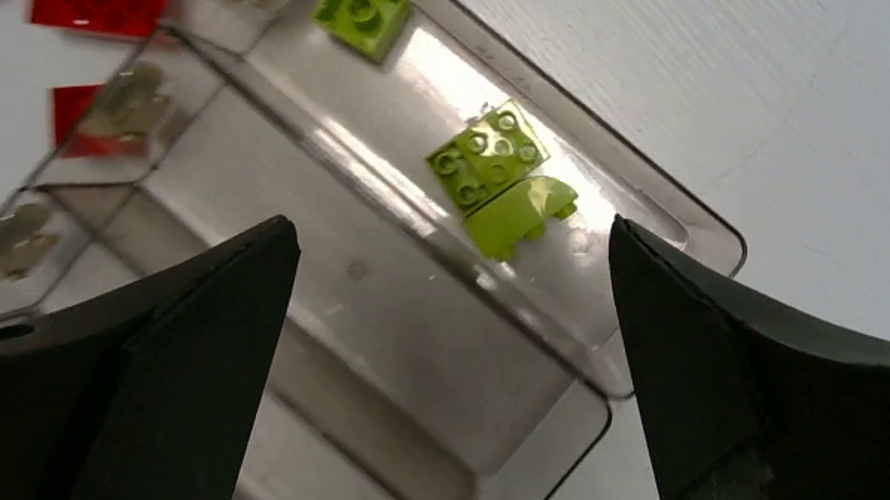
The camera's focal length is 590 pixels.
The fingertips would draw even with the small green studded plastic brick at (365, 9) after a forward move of 5.6 inches.
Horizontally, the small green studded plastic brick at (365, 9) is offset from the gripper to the left.
